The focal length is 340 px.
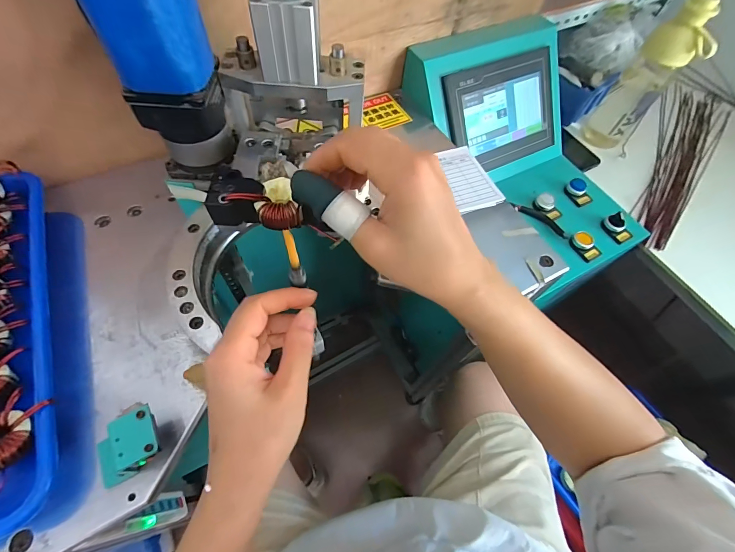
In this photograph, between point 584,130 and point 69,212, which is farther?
point 584,130

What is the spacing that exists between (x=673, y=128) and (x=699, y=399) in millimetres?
761

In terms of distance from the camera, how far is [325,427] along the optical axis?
1.14 meters

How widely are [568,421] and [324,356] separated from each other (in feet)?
3.10

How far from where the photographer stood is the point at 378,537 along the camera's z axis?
416 millimetres

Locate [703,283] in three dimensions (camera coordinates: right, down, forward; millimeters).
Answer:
(945, 23, 982)

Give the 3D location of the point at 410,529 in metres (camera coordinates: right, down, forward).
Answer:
(0.052, 0.306, 0.416)

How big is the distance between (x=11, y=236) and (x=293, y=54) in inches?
12.70

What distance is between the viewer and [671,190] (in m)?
0.64

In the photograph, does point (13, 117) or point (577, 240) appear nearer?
point (13, 117)

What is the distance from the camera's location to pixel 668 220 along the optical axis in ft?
1.92

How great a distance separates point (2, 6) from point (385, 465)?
129.7 cm

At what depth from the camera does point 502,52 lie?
1.673 feet

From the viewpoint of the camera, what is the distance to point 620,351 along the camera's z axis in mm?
1050

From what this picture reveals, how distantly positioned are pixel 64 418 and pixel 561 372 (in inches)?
14.79

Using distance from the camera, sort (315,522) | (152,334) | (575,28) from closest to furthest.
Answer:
(152,334) → (315,522) → (575,28)

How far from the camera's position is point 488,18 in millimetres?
511

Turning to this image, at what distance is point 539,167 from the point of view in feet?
1.97

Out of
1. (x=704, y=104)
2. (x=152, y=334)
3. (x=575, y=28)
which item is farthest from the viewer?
(x=704, y=104)

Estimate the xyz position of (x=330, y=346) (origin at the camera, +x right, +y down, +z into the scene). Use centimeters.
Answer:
(-12.7, 23.7, 115.6)

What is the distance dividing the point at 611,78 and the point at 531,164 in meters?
0.28

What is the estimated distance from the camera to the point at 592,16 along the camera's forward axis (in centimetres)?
66.1

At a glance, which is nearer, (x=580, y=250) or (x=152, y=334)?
(x=152, y=334)
